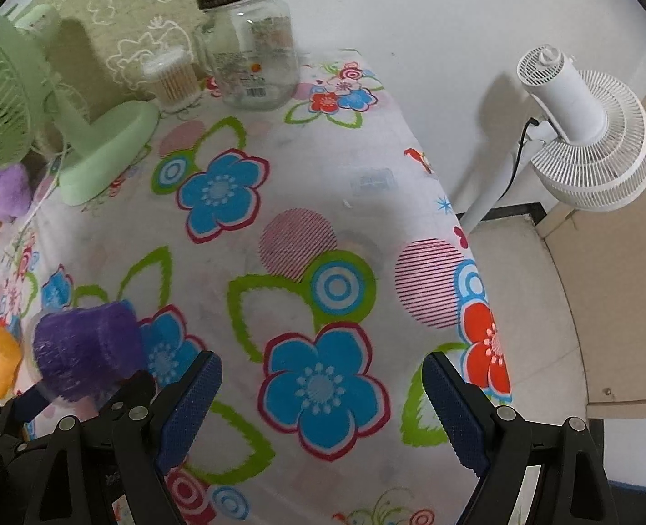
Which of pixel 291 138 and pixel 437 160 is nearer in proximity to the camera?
pixel 291 138

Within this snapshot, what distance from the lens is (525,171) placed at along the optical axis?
72.2 cm

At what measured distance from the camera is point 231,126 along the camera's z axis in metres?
0.254

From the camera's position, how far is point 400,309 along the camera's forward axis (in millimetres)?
175

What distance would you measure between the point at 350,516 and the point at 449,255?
19.3cm

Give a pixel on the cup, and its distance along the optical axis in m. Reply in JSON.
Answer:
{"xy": [87, 350], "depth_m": 0.121}

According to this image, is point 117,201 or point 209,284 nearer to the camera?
point 209,284

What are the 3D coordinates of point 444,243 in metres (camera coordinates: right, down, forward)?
(0.089, -0.015, 0.191)

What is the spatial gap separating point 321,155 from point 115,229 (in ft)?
0.684

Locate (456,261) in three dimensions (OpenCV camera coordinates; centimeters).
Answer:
(9.6, -0.2, 18.6)

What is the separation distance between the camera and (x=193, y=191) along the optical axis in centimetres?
22.3

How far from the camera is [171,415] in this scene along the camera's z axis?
0.068m

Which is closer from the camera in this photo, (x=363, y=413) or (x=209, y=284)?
(x=363, y=413)

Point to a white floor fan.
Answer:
(587,136)

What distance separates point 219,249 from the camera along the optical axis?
19.9 centimetres

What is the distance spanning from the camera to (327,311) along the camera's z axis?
17.7cm

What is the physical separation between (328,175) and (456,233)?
0.362 ft

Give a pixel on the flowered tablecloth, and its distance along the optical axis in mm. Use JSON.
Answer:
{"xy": [305, 223], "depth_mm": 202}

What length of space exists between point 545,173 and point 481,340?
391 millimetres

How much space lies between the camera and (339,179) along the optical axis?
21.6 cm
